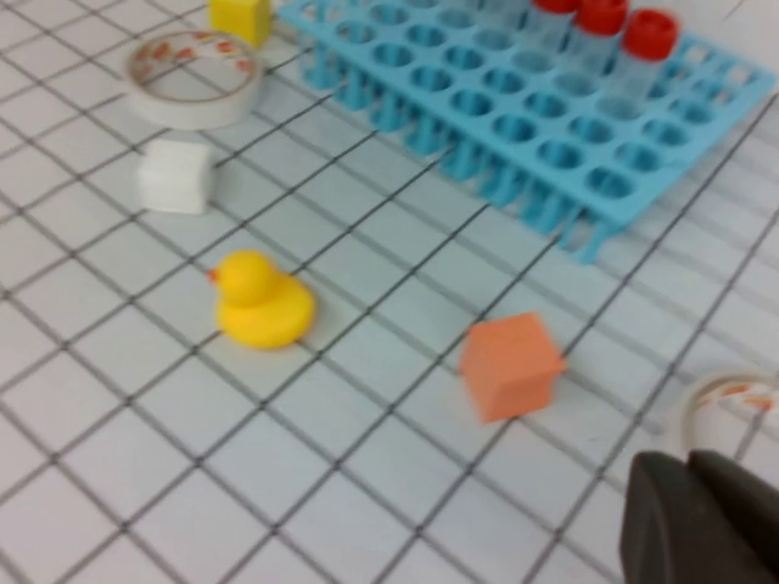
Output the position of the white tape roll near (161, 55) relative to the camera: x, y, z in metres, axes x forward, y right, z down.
0.527, -0.156, -0.175

